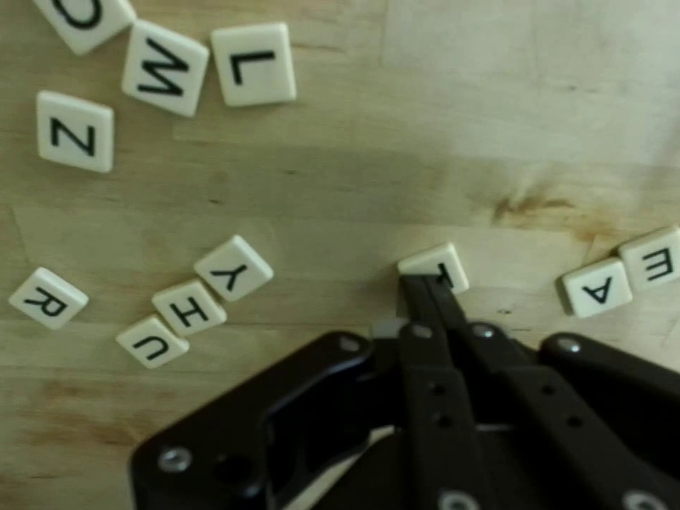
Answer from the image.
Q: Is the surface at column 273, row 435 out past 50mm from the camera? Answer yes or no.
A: Yes.
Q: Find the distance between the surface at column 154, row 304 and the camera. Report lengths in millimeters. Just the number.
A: 172
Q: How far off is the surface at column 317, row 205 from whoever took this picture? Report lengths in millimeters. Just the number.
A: 157
